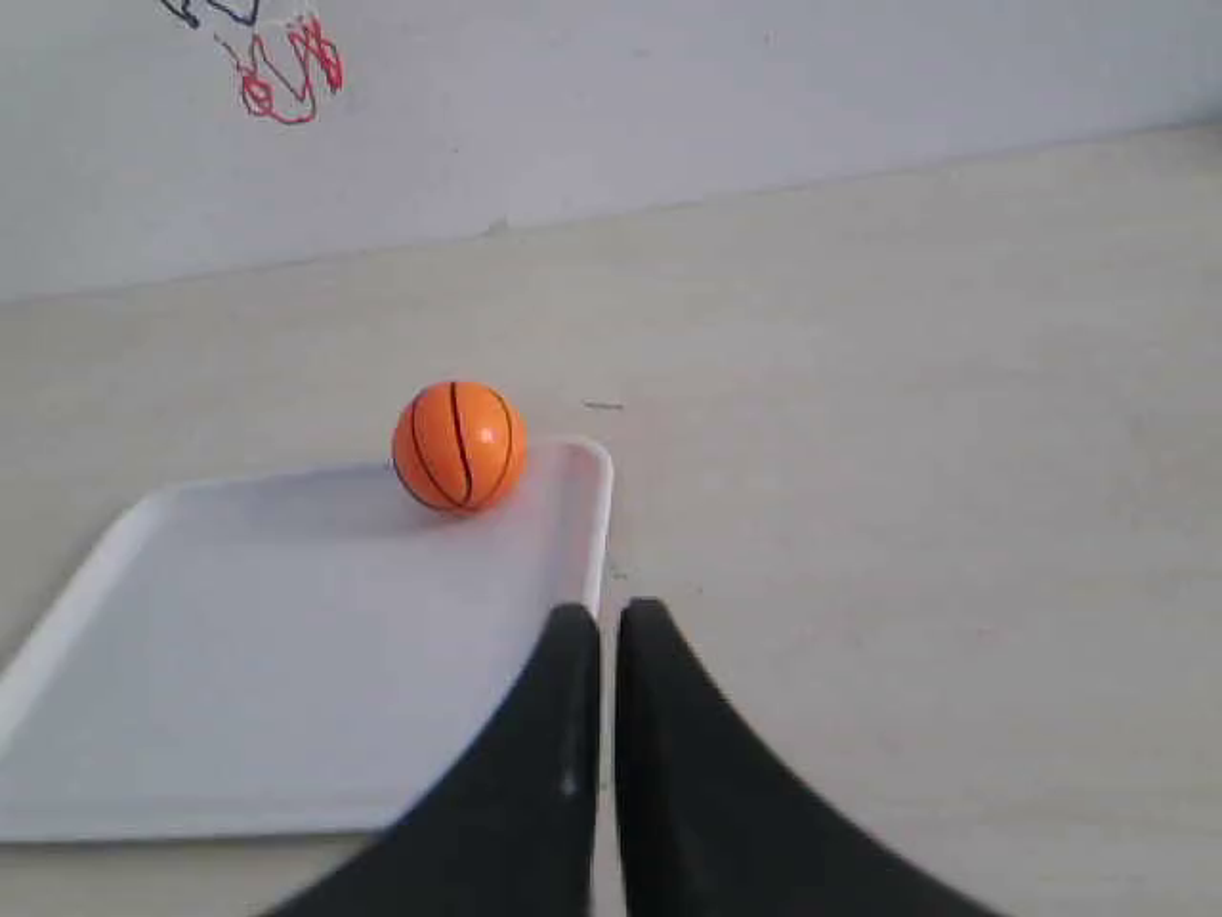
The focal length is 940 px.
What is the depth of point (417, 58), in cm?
62.9
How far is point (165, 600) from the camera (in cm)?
43.1
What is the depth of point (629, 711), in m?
0.097
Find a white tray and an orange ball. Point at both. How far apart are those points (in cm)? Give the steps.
White tray: pixel (191, 726), depth ≈ 36.5 cm
Orange ball: pixel (459, 446), depth ≈ 39.6 cm
Difference in the image plane ≈ 14.4 cm
Depth difference = 39.6 − 36.5 = 3.1 cm
Straight-line distance = √(difference in the image plane² + depth difference²) = √(14.4² + 3.1²) = 14.7 cm
